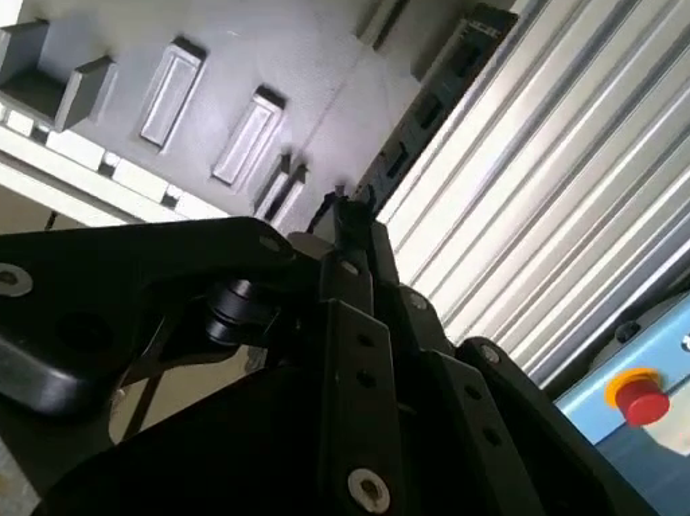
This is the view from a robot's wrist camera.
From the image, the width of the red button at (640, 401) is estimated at 2.6 cm.
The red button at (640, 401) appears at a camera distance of 32.7 cm.
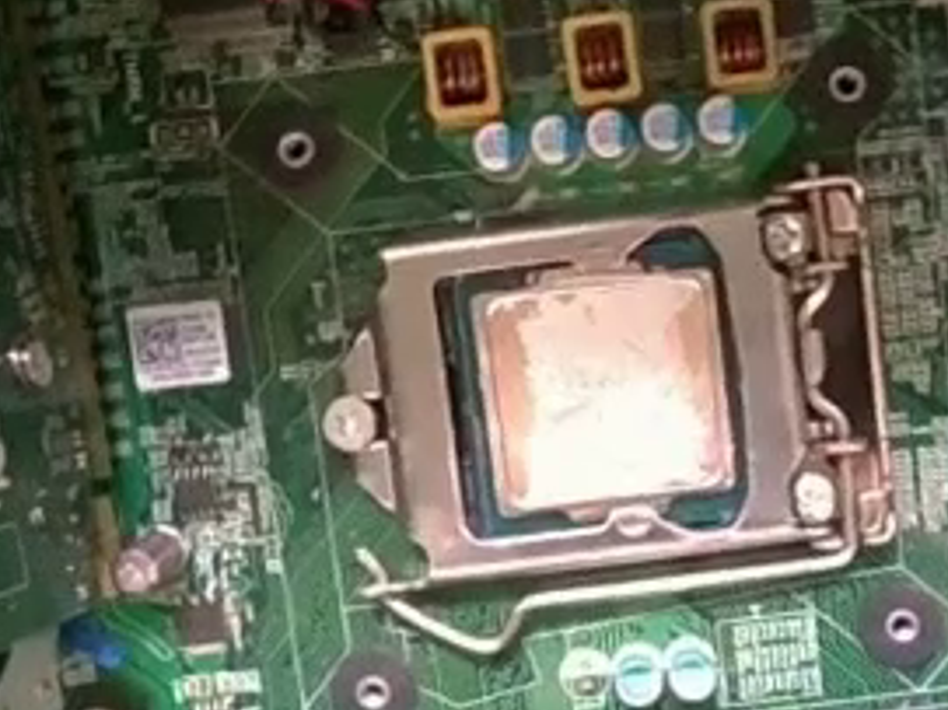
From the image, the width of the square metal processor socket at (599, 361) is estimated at 3.2 cm.
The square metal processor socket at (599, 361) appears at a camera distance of 18.6 cm.
